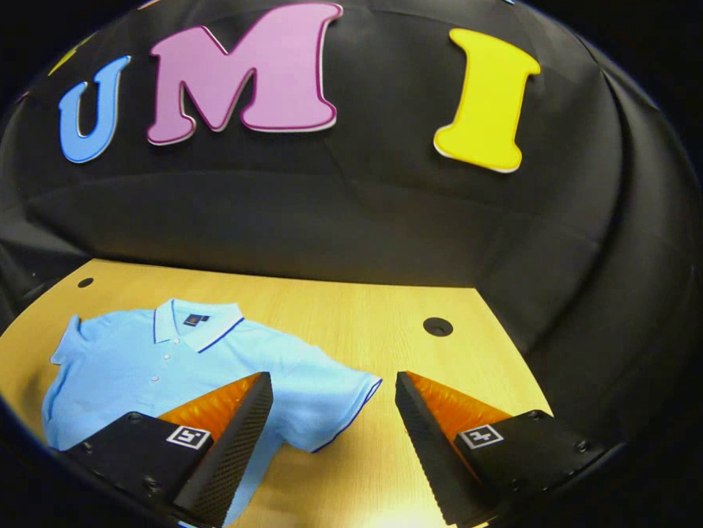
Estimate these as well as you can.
Operator: I'd like the distance from the camera to the spot at column 247, row 132. Give it in cm.
Robot: 31.4 centimetres
Operator: I'd like the distance from the camera to the spot at column 177, row 146. Give it in cm.
Robot: 31.0 centimetres
Operator: I'd like the distance from the camera to the spot at column 147, row 408. Give it in cm.
Robot: 17.2 centimetres
